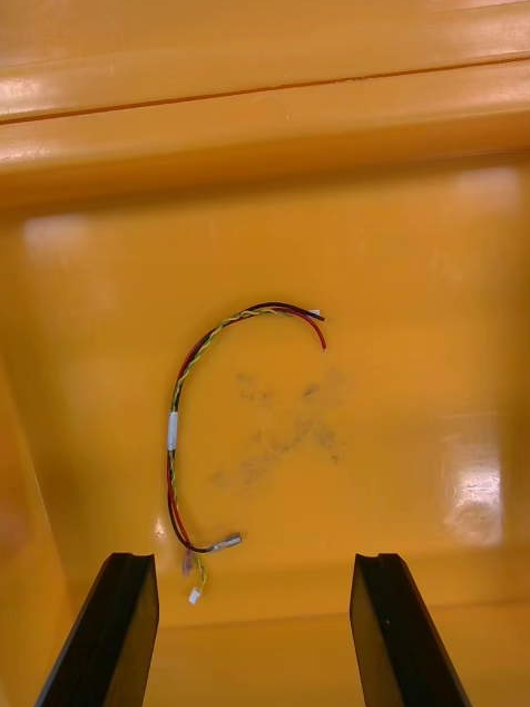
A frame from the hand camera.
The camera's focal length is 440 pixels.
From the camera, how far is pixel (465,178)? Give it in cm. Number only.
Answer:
20.9
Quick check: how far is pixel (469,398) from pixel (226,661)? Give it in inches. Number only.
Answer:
8.3
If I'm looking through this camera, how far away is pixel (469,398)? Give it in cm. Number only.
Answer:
24.1
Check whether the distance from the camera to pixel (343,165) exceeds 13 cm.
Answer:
yes
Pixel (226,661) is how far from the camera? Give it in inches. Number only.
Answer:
10.3
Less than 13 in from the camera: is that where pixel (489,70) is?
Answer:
yes
